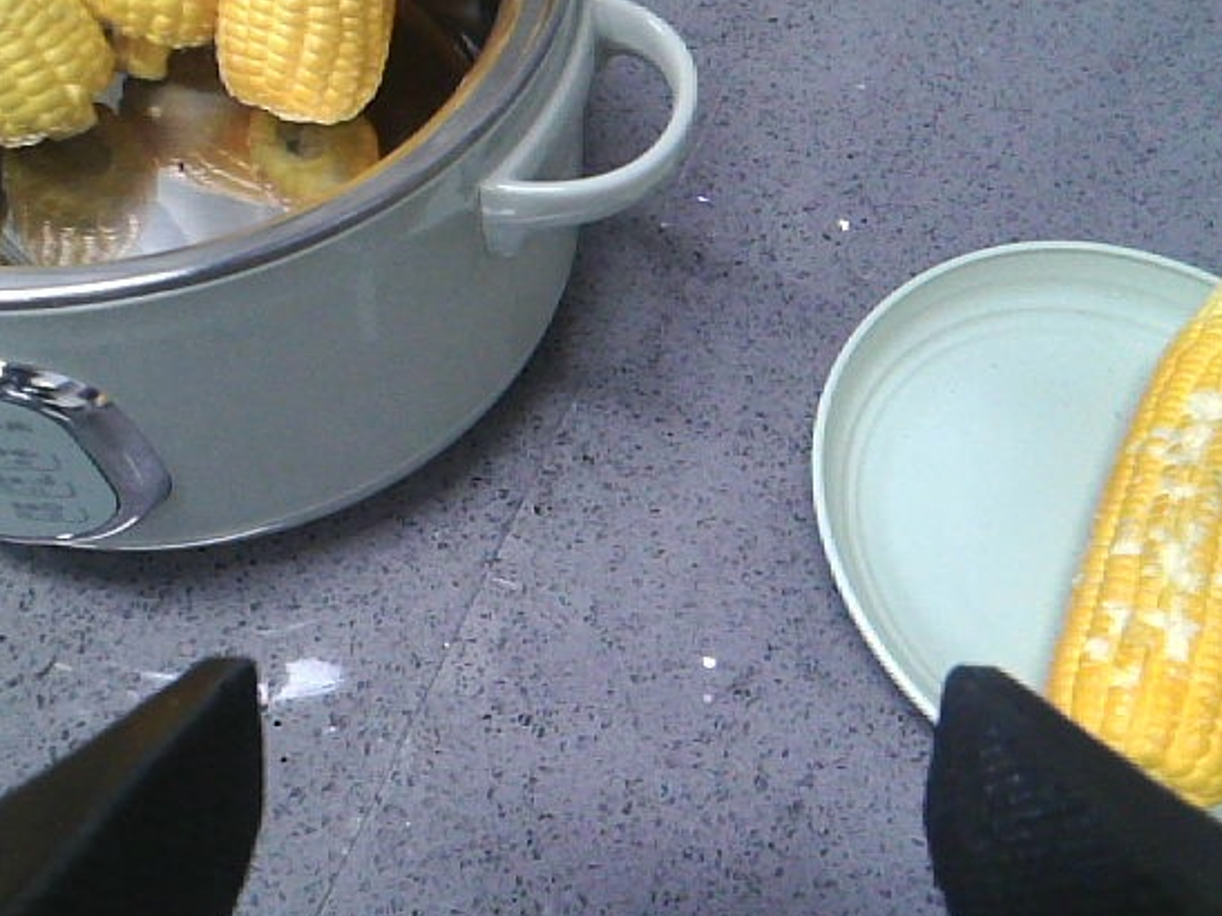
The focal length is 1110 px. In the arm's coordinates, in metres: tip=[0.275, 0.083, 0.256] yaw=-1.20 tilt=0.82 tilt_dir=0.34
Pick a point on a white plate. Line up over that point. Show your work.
White plate: at (977, 401)
Going straight down, the gripper lands at: (564, 902)
Error right in the image ≈ 0.134 m
Error up in the image ≈ 0.159 m
Image right, in the arm's axes = (cos(yaw), sin(yaw)) = (cos(-1.20), sin(-1.20)) = (0.362, -0.932)
Image up, in the arm's axes = (-sin(yaw), cos(yaw)) = (0.932, 0.362)
Move = error right × image right + error up × image up = 0.134 × (0.362, -0.932) + 0.159 × (0.932, 0.362) = (0.197, -0.067) m
Goal = tip + move = (0.275, 0.083) + (0.197, -0.067) = (0.472, 0.016) m
Length of the move = √(0.197² + (-0.067)²) = 0.208 m
Lined up before the move (within 0.02 m)? 0.208 ≥ 0.02, so no
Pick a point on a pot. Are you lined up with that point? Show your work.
Pot: at (202, 365)
Going straight down, the gripper lands at: (564, 902)
Error right in the image ≈ -0.084 m
Error up in the image ≈ 0.098 m
Image right, in the arm's axes = (cos(yaw), sin(yaw)) = (cos(-1.20), sin(-1.20)) = (0.362, -0.932)
Image up, in the arm's axes = (-sin(yaw), cos(yaw)) = (0.932, 0.362)
Move = error right × image right + error up × image up = -0.084 × (0.362, -0.932) + 0.098 × (0.932, 0.362) = (0.061, 0.114) m
Goal = tip + move = (0.275, 0.083) + (0.061, 0.114) = (0.336, 0.197) m
Length of the move = √(0.061² + 0.114²) = 0.129 m
Lined up (within 0.02 m)? 0.129 ≥ 0.02, so no
